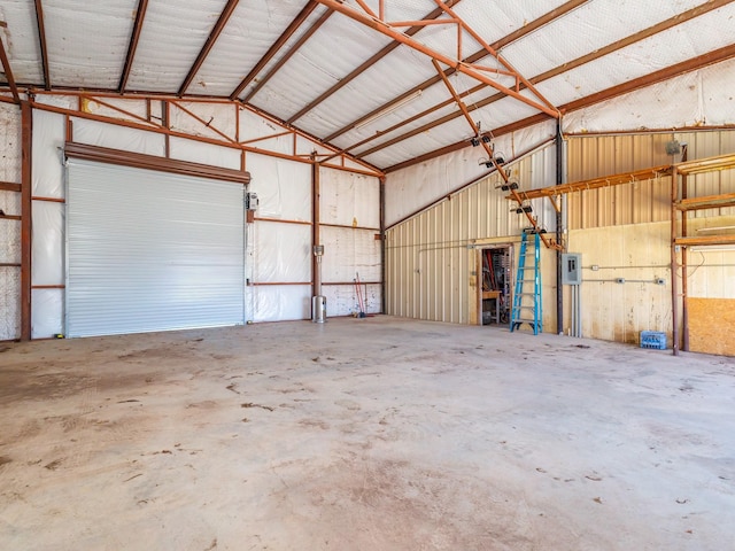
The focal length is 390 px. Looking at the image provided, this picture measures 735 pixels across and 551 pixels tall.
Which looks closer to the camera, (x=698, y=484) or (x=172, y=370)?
(x=698, y=484)

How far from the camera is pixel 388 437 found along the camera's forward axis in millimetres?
2869

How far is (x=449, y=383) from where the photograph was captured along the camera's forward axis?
4277 mm

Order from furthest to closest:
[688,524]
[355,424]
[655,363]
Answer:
[655,363] > [355,424] > [688,524]

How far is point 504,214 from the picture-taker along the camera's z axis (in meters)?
8.70

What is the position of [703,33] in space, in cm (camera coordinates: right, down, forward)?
(459, -330, 532)

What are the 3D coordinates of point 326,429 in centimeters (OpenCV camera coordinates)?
(-32, 120, 302)

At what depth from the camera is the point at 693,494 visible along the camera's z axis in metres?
2.14

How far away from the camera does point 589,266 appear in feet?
23.9

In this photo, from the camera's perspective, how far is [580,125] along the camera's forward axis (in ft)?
24.1

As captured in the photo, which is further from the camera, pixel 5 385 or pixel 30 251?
pixel 30 251

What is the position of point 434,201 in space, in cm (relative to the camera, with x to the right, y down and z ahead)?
(178, -196, 1032)

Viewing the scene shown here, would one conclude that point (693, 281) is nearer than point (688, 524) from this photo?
No

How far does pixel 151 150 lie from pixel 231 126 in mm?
1883

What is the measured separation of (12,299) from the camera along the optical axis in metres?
6.93

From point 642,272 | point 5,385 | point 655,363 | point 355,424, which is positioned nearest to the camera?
point 355,424

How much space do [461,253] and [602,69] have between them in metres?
4.57

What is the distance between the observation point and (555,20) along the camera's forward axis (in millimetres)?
5488

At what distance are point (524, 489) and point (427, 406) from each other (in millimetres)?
1390

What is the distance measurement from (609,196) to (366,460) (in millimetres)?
6781

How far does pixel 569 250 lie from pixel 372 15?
5.52 m

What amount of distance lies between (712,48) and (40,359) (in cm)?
1051

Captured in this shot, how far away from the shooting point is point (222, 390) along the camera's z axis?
4.03 meters
